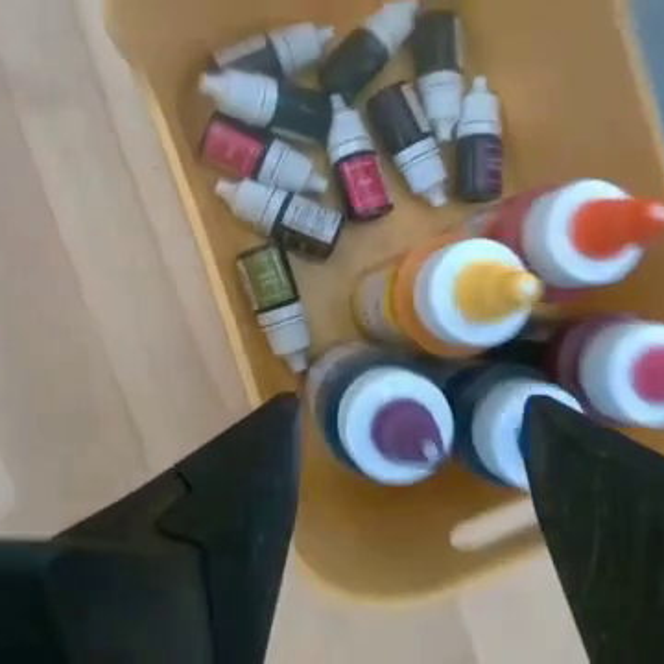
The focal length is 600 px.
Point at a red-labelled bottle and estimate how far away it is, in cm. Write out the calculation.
Position in the image: (626, 362)
Endpoints: (636, 425), (653, 323)
Span in the image = sqrt((653 - 636)^2 + (425 - 323)^2) = 103 px
True span: about 2.8 cm
Distance = focal length * true span / span in the image = 600 * 2.8 / 103 = 16.3 cm
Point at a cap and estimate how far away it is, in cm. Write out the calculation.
Position in the image: (618, 224)
Endpoints: (624, 198), (624, 248)
Span in the image = 248 - 198 = 50 px
True span: about 1.2 cm
Distance = focal length * true span / span in the image = 600 * 1.2 / 50 = 14.4 cm
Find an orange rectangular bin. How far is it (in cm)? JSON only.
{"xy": [552, 47], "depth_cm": 20.4}
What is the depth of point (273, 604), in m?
0.090
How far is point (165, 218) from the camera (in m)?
0.230
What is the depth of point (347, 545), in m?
0.180
